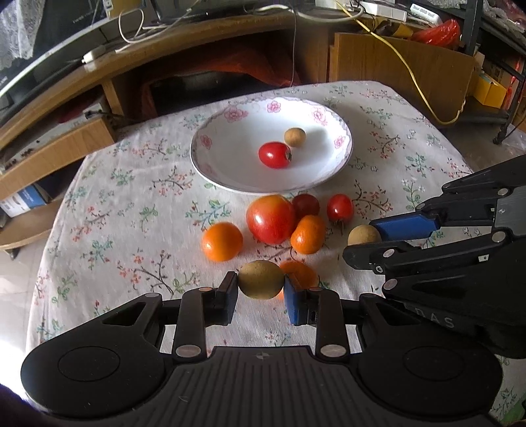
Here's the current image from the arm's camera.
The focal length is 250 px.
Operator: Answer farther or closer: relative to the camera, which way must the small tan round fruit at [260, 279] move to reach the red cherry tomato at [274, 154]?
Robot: farther
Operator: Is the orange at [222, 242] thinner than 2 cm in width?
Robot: no
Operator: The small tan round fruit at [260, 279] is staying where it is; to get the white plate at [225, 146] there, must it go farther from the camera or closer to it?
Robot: closer
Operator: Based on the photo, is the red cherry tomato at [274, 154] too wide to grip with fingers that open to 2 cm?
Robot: yes
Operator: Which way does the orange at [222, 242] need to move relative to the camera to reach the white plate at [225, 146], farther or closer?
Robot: farther
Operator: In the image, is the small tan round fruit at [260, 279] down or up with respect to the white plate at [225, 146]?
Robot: down
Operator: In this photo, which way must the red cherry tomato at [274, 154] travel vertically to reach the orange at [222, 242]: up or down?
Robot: down
